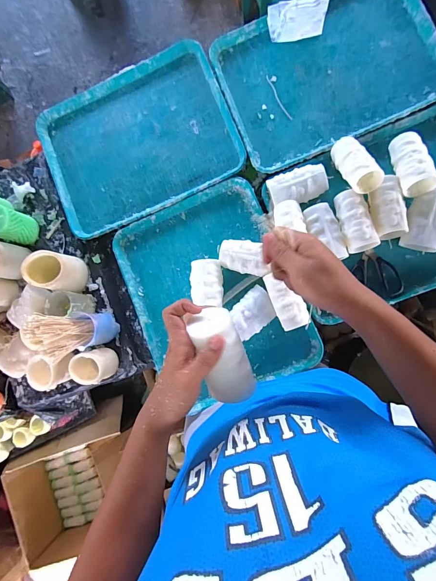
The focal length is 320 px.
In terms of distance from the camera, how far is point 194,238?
731 millimetres

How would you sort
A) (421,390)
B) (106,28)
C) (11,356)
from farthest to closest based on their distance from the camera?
(106,28), (11,356), (421,390)

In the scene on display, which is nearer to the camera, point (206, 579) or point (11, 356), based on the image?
point (206, 579)

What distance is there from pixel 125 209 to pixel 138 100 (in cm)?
26.3

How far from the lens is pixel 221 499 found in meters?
0.29

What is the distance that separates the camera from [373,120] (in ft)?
2.21

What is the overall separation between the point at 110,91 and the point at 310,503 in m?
0.90

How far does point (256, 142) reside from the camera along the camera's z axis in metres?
0.71

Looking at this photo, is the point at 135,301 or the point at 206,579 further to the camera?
the point at 135,301

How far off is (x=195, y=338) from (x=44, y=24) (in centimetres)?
208.7

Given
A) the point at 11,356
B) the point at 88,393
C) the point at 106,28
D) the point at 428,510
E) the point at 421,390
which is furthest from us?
the point at 106,28

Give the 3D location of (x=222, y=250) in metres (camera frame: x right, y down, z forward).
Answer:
(0.009, -0.083, 0.663)

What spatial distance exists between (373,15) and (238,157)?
414 mm

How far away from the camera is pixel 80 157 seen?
2.532ft

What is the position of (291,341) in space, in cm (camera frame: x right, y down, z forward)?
(15.5, 10.6, 67.1)

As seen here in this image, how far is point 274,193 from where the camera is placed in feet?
2.18

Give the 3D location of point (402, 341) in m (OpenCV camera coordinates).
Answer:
(0.191, 0.053, 0.331)

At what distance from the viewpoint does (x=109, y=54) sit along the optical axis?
1.58 meters

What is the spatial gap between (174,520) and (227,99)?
772mm

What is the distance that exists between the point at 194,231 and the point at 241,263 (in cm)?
14.6

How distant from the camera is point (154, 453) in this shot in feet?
1.18

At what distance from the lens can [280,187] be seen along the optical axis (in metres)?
0.66

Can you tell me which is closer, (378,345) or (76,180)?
(378,345)
